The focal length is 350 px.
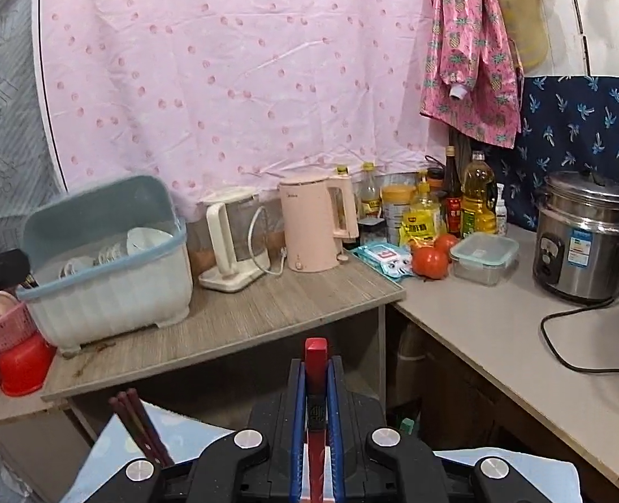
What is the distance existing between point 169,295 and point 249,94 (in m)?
0.556

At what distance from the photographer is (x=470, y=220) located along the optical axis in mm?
938

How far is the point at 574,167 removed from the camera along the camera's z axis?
794 mm

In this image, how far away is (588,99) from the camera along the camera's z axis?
25.98 inches

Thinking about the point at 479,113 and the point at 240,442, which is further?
the point at 479,113

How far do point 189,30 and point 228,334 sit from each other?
76.1 centimetres

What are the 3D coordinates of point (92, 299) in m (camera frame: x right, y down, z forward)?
(-0.440, 0.086, 0.608)

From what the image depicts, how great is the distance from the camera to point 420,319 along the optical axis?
679 millimetres

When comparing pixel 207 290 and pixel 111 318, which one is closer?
pixel 111 318

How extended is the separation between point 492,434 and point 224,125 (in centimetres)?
103.0

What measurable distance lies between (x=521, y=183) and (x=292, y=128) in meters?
0.783

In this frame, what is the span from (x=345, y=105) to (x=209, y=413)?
98.5cm

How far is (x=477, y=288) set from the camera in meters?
0.752

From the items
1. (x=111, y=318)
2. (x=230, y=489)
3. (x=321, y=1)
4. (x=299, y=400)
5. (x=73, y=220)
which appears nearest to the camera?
(x=230, y=489)

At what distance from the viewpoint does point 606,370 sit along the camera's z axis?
41.1cm

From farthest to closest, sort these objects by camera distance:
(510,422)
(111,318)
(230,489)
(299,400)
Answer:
(111,318) > (510,422) > (299,400) > (230,489)

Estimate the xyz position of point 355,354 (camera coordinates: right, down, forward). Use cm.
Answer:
(13.6, 30.2, 99.5)

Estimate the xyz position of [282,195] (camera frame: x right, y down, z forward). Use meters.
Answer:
(-0.066, -0.140, 0.862)

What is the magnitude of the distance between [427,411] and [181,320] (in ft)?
2.521

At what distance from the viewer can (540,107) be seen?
83.1 centimetres

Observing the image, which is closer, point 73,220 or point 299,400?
point 299,400

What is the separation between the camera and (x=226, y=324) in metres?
0.698

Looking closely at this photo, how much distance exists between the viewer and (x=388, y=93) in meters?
1.041
